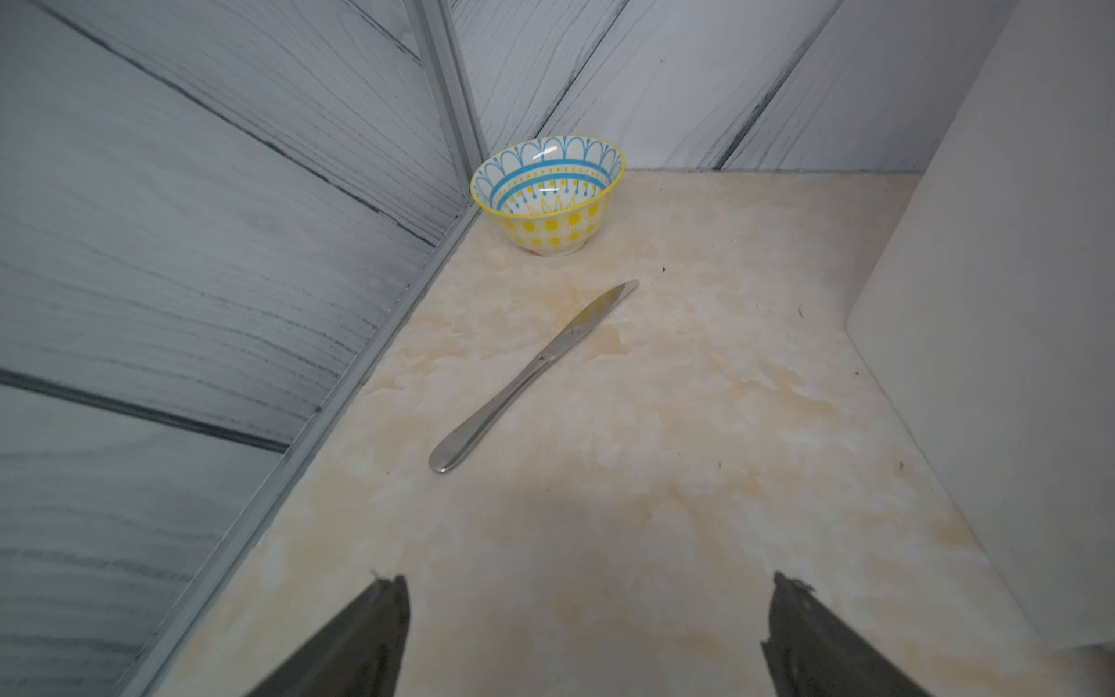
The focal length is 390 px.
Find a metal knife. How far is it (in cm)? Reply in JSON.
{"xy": [459, 444], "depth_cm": 22.2}
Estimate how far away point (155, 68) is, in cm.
21.7
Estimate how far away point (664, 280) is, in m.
0.291
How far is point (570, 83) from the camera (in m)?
0.386
